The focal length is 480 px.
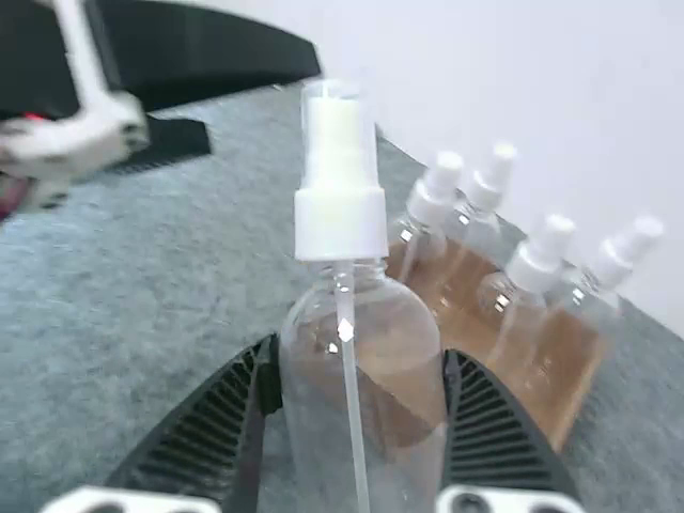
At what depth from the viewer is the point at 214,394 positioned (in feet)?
0.339

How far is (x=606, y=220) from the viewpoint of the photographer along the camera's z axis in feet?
1.456

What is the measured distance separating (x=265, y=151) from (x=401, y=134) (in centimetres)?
16.7

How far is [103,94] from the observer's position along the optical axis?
0.130 m

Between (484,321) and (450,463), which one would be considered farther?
(484,321)

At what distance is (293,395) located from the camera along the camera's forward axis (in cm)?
12.2

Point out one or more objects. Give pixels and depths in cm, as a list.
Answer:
- bottle (358, 342): 11.4 cm

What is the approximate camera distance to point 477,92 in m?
0.487

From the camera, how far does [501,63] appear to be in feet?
1.506

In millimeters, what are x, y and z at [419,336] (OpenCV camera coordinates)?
(17, 20, 120)

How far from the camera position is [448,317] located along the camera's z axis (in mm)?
377

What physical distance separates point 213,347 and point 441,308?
0.583ft

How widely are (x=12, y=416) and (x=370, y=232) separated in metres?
0.236

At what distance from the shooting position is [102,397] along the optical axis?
0.263m

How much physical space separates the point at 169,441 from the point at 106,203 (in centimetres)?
33.3

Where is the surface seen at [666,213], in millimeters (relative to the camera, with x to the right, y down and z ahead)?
(266, -37, 410)

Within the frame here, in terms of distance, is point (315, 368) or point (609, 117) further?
point (609, 117)

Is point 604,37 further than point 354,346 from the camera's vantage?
Yes
